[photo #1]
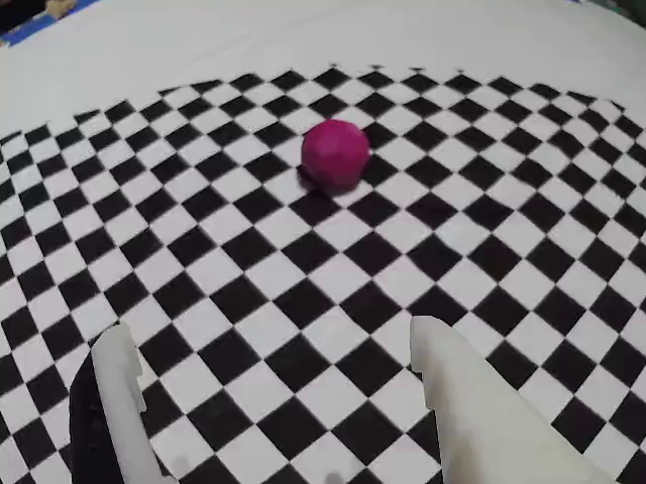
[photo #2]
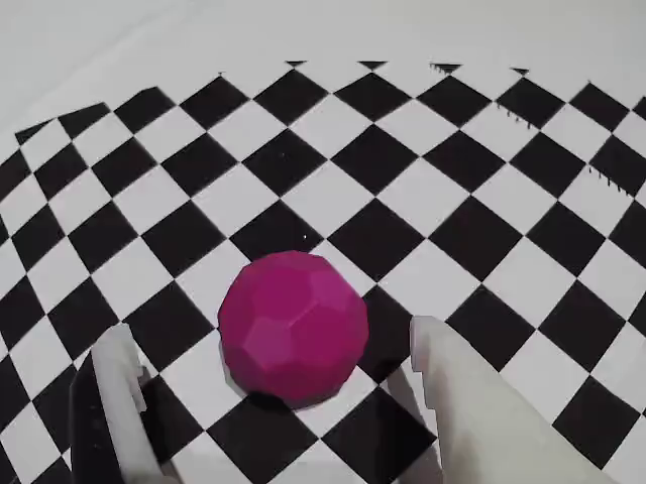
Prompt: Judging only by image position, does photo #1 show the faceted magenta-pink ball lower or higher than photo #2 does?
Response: Higher.

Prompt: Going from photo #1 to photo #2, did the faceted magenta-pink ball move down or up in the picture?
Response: Down.

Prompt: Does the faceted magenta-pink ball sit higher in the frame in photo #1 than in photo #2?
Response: Yes.

